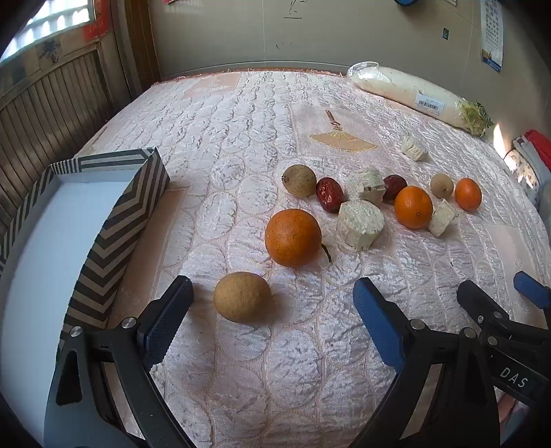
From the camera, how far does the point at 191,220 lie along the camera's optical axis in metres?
0.14

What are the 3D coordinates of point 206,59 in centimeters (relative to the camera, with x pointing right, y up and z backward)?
(-21.9, 54.7, -51.9)

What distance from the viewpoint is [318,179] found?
17.0cm

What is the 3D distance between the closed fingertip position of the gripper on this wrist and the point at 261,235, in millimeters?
30

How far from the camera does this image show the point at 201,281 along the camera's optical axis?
0.12 m

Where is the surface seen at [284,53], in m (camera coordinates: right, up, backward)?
(0.040, 0.546, -0.512)

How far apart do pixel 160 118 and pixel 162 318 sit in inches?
11.71

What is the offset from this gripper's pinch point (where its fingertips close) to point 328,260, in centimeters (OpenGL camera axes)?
(3.4, 1.3, 0.5)

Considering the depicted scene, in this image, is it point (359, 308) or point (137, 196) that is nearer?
point (359, 308)

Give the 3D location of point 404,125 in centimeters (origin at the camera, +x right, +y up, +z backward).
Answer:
(20.2, 15.3, -25.3)

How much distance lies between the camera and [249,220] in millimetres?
144

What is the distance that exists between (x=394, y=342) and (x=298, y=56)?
0.74 meters

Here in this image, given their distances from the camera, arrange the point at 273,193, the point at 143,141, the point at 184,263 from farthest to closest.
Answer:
the point at 143,141, the point at 273,193, the point at 184,263

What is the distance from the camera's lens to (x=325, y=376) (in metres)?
0.09

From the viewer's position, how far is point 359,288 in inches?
4.08

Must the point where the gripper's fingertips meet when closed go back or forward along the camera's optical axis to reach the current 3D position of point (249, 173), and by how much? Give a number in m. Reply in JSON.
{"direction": "forward", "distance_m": 0.043}

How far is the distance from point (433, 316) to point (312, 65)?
0.73 m

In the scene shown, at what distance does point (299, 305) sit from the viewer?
110mm

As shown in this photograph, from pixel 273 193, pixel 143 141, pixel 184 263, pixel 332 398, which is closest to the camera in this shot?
pixel 332 398

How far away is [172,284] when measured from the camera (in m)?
0.10

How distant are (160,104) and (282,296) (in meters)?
0.39

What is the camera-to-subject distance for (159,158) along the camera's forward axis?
14.5cm

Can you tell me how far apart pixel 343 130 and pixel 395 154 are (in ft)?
0.22

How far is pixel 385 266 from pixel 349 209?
4.5 cm

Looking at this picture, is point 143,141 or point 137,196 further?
point 143,141

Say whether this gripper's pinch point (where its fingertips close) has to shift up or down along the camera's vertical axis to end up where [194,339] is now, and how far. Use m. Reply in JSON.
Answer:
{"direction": "down", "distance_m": 0.027}
